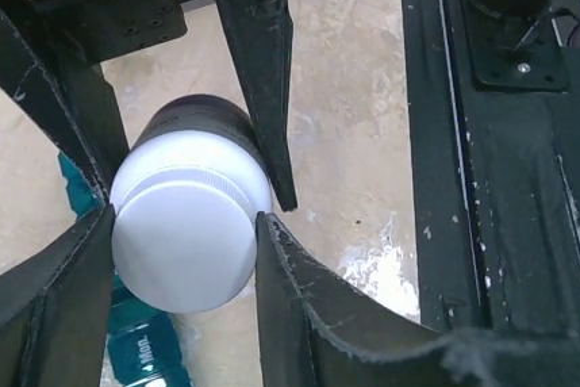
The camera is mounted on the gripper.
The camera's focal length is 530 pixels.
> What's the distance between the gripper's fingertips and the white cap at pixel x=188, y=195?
17 mm
